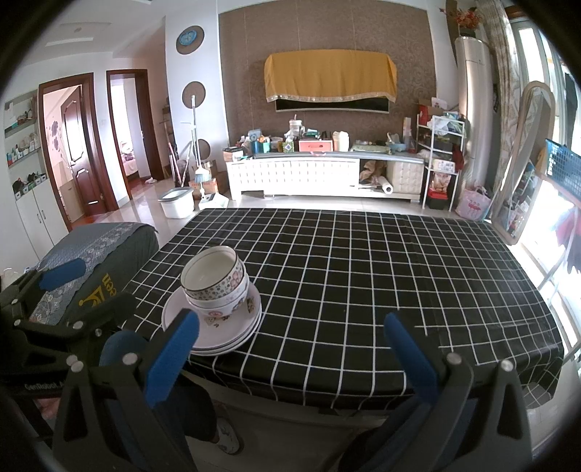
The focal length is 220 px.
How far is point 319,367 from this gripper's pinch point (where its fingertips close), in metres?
0.248

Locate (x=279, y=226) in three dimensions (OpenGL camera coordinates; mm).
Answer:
(-38, 63, -699)

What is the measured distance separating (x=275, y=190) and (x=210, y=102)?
1.221 metres

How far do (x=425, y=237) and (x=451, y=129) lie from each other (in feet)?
4.809

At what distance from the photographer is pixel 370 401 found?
275mm

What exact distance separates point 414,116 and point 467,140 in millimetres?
559

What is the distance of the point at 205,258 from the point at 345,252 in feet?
1.147

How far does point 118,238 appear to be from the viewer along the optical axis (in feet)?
2.341

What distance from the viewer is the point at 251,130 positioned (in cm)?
199.8

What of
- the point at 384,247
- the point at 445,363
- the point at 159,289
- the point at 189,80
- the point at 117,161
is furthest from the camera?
the point at 117,161

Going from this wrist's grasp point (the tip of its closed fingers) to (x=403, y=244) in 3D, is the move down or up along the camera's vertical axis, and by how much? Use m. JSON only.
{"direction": "up", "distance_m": 0.042}

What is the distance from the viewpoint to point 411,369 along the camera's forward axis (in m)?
0.072

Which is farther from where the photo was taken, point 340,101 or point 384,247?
point 340,101

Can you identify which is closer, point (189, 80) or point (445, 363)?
point (445, 363)

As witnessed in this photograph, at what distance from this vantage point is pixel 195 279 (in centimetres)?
33.3

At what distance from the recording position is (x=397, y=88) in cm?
149.8

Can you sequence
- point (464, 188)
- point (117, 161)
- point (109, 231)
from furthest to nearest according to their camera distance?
point (117, 161) → point (464, 188) → point (109, 231)

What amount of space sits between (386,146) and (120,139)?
14.419 ft

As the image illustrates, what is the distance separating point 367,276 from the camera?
1.589 feet

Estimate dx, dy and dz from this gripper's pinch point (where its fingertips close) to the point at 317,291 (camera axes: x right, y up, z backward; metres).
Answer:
(0.053, -0.059, -0.331)

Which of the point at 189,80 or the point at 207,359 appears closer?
the point at 207,359

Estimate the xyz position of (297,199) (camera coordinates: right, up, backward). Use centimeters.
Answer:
(5.5, 41.0, -193.7)

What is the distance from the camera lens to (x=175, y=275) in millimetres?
526

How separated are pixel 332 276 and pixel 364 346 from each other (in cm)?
18.8

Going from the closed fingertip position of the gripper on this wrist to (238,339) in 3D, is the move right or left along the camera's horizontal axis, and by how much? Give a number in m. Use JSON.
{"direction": "left", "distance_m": 0.084}

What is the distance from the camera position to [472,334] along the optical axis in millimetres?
306

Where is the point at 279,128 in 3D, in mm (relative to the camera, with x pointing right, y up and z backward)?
(-118, 1136, -1946)
